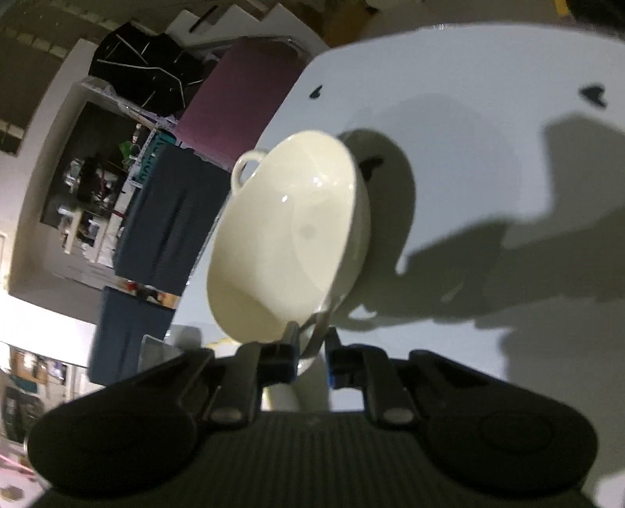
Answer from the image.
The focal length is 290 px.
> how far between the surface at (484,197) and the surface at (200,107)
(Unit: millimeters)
approx. 1606 millimeters
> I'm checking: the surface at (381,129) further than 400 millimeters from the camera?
no
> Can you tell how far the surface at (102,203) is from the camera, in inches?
approx. 57.1 inches
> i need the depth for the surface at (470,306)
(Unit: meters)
approx. 0.178 meters
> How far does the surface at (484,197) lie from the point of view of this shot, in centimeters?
approx. 18.9 centimeters
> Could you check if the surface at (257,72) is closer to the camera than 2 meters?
yes
